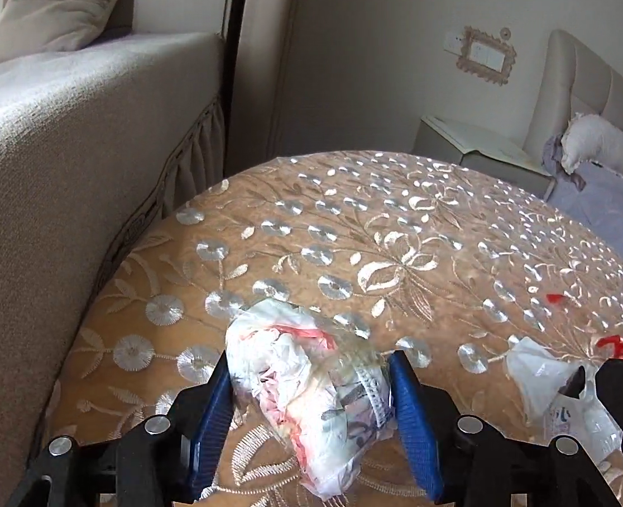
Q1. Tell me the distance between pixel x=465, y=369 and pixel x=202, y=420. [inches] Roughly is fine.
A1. 7 in.

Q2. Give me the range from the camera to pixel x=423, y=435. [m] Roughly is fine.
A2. 0.07 m.

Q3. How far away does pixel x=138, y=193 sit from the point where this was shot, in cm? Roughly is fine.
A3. 29 cm.

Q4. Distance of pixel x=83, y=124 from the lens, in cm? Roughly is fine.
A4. 18 cm.

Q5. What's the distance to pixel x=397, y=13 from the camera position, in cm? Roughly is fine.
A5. 101 cm.

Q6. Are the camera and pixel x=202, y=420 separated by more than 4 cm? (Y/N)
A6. Y.

